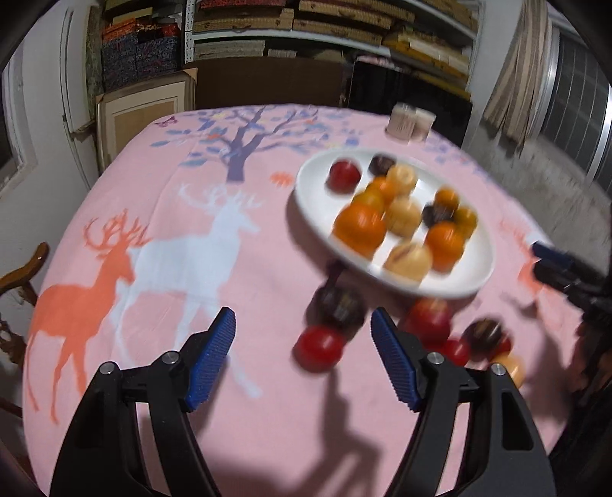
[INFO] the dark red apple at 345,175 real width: 3.7 centimeters.
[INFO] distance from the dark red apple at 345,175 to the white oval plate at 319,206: 5.0 centimeters.
